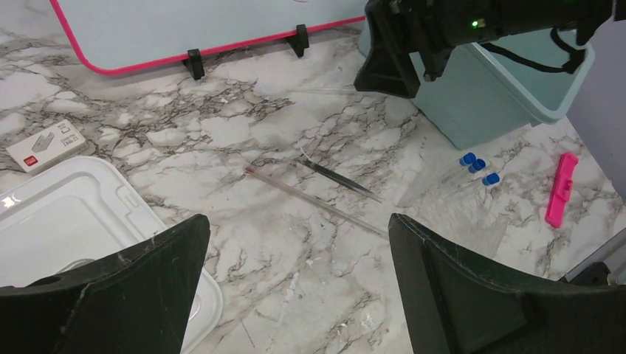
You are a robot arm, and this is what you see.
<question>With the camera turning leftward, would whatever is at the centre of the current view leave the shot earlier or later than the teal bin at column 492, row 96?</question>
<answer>Later</answer>
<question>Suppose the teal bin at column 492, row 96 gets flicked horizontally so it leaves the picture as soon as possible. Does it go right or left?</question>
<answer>Right</answer>
